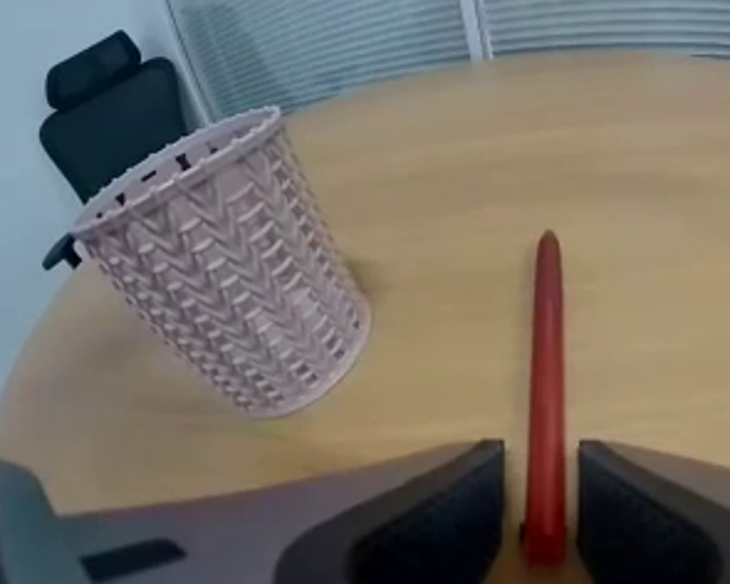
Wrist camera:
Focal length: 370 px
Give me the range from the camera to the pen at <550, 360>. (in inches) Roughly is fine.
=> 5 inches
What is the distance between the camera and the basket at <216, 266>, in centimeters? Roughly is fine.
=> 12 centimeters
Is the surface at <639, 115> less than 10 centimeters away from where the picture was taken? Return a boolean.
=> false
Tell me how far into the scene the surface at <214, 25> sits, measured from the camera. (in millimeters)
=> 1122 millimeters
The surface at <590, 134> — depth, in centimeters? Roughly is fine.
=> 25 centimeters
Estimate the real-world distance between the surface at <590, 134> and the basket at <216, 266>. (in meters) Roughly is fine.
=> 0.29 meters
